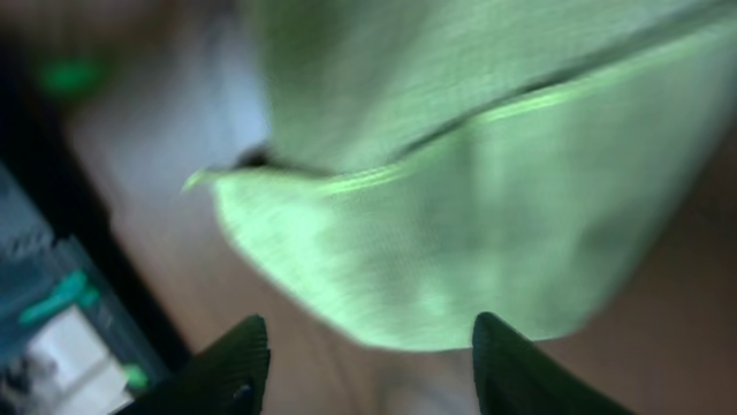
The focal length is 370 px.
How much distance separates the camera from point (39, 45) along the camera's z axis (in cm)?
19.9

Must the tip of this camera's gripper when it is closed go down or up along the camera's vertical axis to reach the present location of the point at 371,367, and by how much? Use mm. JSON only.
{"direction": "down", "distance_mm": 58}

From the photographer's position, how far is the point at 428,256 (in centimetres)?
16.2

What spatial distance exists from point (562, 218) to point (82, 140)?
258 mm

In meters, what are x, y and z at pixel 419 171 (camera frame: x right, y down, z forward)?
(0.021, -0.014, 0.147)

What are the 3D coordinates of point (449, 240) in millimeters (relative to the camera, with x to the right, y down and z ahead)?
(35, 14, 156)

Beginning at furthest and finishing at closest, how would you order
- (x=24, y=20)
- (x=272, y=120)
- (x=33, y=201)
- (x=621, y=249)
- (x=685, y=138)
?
(x=33, y=201)
(x=24, y=20)
(x=272, y=120)
(x=621, y=249)
(x=685, y=138)

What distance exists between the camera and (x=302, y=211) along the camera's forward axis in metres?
0.176

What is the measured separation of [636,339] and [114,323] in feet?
1.018

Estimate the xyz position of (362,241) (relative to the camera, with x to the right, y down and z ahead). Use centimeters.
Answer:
(-0.1, 1.6, 17.0)

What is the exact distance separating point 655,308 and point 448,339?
85 mm

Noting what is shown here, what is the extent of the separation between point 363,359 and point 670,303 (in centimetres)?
14.7

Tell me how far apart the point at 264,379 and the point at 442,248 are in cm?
9.1

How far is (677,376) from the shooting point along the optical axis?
0.503 ft

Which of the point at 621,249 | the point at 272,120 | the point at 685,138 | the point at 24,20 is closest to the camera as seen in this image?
the point at 685,138

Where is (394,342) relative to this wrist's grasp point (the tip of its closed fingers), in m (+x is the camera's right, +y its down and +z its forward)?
(0.015, 0.035, 0.096)

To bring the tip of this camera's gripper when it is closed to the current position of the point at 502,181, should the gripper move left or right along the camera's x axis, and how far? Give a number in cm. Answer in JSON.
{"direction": "right", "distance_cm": 5.1}

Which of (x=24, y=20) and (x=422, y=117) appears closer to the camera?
(x=422, y=117)

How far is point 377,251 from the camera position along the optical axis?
0.170 meters

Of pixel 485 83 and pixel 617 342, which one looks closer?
pixel 485 83

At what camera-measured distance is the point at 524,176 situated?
5.35 inches

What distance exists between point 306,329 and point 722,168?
0.199 metres

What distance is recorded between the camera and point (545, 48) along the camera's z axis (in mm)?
117

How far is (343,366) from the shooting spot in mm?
222

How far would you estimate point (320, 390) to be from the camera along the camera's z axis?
24.0cm

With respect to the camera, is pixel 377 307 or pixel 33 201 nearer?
pixel 377 307

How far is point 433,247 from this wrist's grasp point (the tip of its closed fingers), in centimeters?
7.3
